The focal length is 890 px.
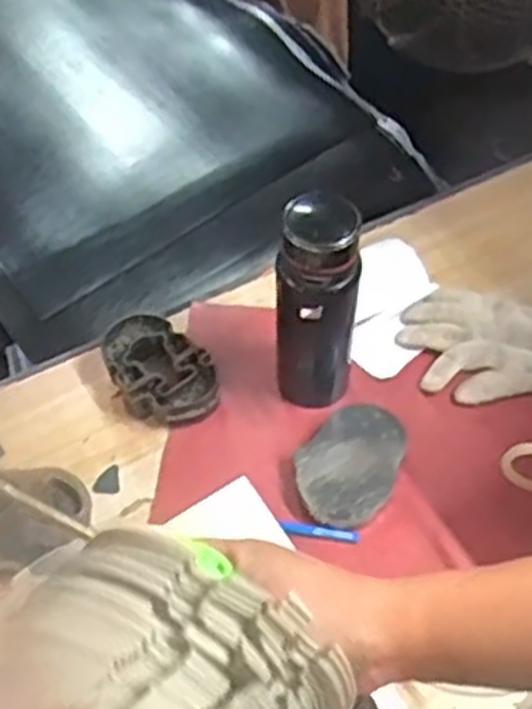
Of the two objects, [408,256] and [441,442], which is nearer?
[441,442]

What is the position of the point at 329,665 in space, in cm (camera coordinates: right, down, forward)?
(2.7, 12.9, 35.4)

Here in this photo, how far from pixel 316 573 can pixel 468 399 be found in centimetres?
54.1

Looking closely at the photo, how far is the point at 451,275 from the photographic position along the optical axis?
3.409 ft

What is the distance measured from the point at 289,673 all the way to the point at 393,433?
1.710 feet

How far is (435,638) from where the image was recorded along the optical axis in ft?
1.232

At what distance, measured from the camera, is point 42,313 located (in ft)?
3.773

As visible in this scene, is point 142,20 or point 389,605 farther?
point 142,20

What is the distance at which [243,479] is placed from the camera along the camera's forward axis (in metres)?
0.831

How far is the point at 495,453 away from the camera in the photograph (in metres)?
0.855

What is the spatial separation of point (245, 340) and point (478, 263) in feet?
0.930

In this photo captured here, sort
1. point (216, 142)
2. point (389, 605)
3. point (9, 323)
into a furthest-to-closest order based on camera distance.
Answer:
point (216, 142) → point (9, 323) → point (389, 605)

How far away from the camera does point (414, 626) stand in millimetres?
377

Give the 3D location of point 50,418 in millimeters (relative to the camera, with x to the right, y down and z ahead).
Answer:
(-220, 68, 915)

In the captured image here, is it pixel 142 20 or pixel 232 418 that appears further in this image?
pixel 142 20

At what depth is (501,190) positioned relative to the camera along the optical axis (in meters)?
1.111

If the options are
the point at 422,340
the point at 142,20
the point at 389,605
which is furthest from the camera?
the point at 142,20

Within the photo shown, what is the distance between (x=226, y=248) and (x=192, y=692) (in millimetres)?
929

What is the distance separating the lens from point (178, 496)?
85.8cm

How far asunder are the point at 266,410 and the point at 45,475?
8.91 inches

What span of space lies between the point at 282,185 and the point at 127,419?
0.471 metres

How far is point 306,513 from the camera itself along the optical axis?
2.694 feet

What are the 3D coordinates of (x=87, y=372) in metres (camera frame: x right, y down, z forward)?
(-0.184, 0.021, 0.929)
